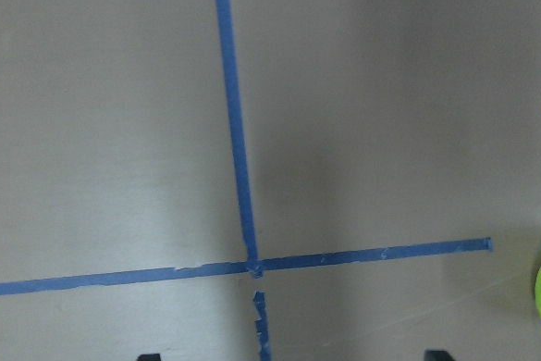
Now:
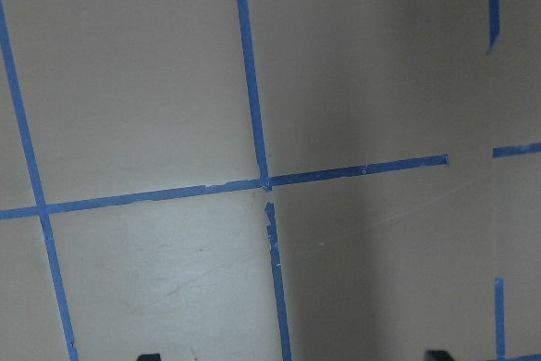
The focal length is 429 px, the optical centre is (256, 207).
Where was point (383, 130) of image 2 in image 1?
[410, 205]
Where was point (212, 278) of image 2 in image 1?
out of view
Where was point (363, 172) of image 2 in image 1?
[382, 257]
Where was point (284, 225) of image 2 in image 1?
[277, 320]
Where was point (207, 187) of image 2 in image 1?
[177, 270]
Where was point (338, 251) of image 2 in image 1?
[346, 354]
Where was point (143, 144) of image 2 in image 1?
[92, 213]
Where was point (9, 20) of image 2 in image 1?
out of view
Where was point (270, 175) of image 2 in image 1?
[260, 257]
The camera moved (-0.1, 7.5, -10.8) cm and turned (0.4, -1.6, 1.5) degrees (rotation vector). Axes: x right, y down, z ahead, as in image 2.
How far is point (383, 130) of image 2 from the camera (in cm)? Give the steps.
Same point in image 1: (410, 205)
Lens distortion: small
With the camera's turn undone = (410, 205) rotated by (-0.4, 1.6, -1.5) degrees = (424, 204)
Disparity in y = 204 - 130 = 74 px
Pixels from centre = 204 - 207 = -3 px
Depth = (focal length * move down - pixels from centre * move ahead) / disparity = (429 * 7.5 - (-3) * (-10.8)) / 74 = (3217.5 - 32.4) / 74 = 3185.1 / 74 = 43.0 cm
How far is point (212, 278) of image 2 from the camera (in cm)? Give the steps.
Same point in image 1: out of view, so can't triangulate
Depth by eye ≈ 47.0 cm
